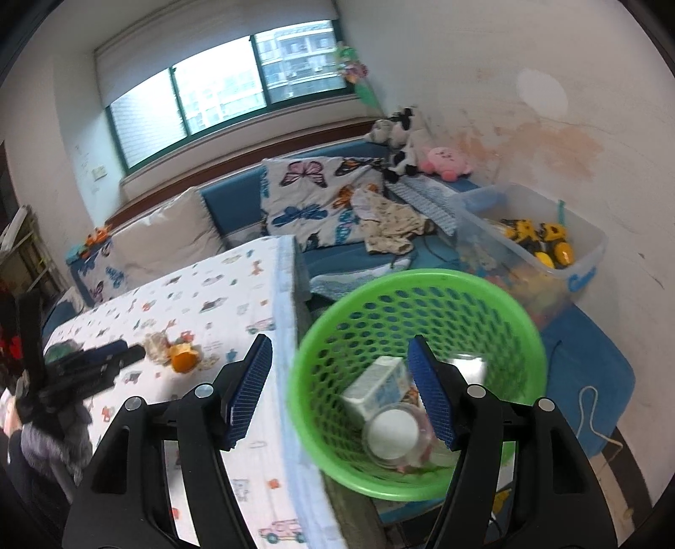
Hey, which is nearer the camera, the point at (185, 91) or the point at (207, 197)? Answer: The point at (207, 197).
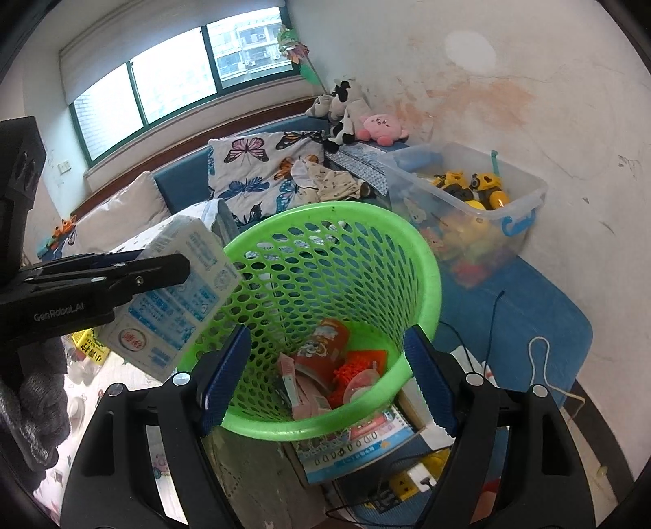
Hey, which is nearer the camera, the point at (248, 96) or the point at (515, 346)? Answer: The point at (515, 346).
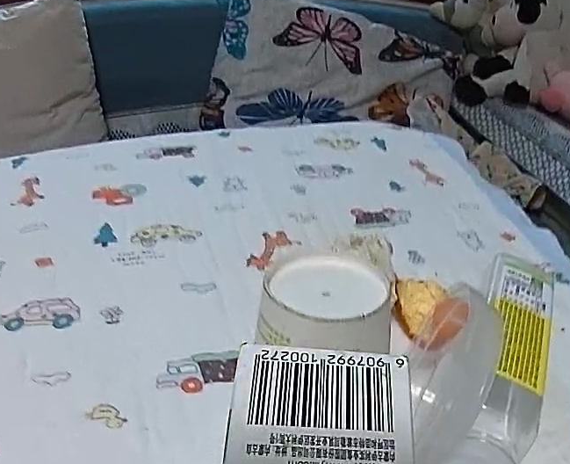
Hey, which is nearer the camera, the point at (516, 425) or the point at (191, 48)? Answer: The point at (516, 425).
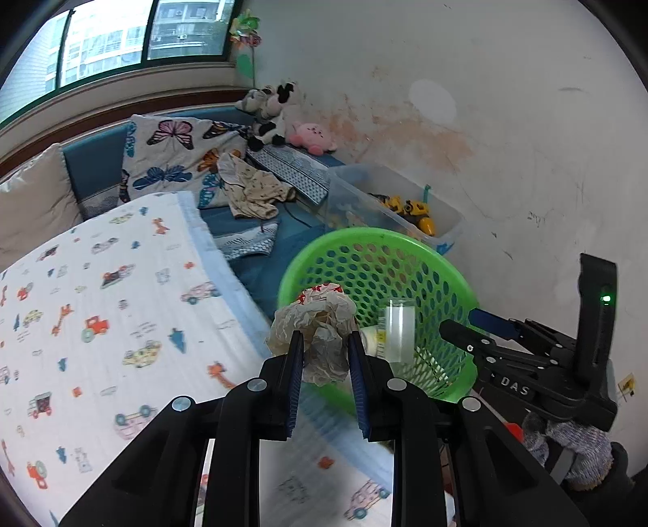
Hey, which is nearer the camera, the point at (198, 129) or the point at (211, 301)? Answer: The point at (211, 301).
